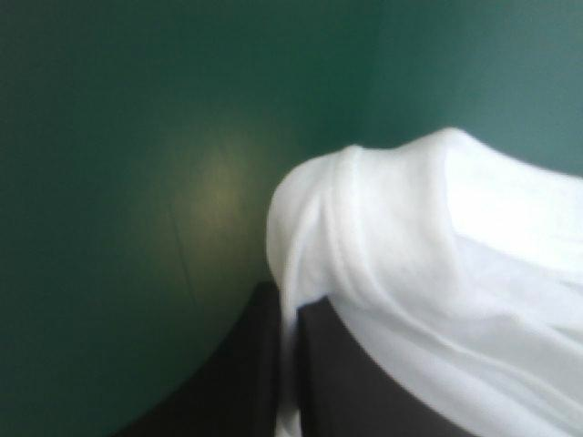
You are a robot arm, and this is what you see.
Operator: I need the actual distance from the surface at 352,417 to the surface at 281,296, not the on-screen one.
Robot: 4.7 cm
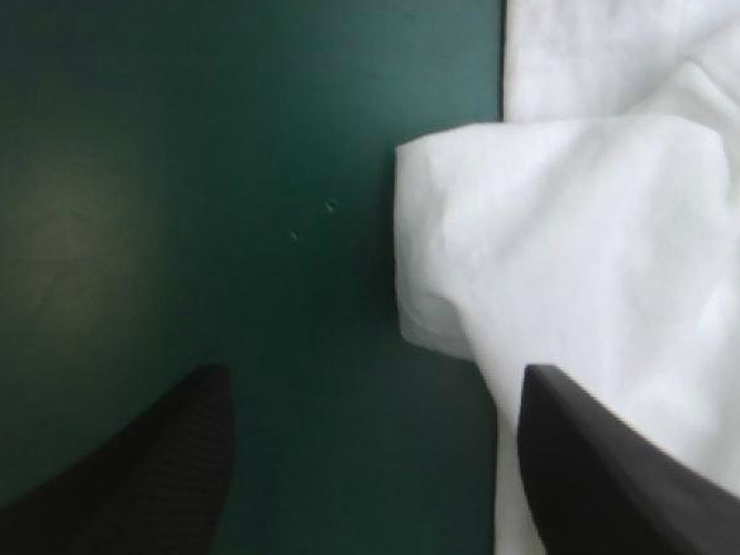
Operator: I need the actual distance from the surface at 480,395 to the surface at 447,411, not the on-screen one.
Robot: 1.1 cm
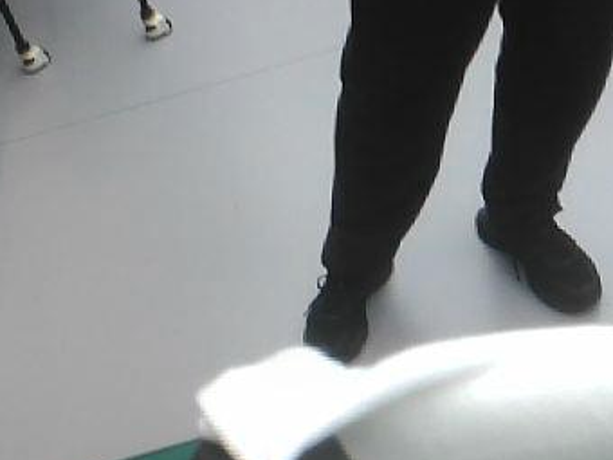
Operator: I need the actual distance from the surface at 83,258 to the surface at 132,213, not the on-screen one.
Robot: 15.6 cm
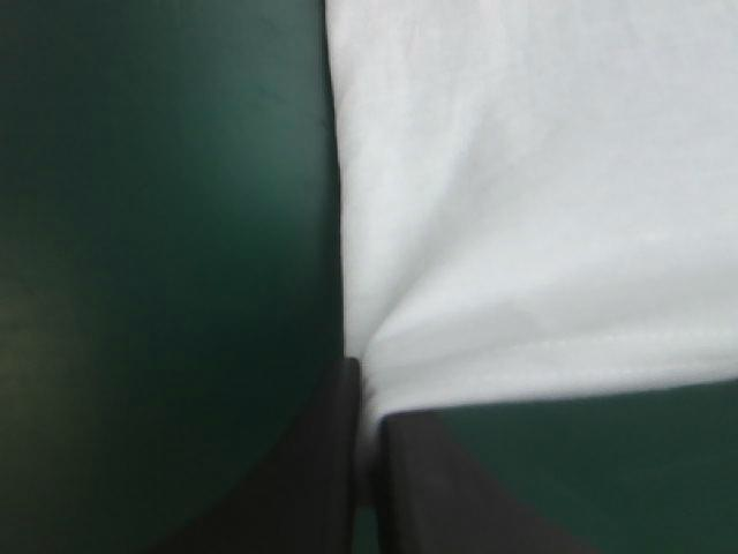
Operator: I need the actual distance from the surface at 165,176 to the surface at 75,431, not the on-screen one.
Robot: 7.3 cm
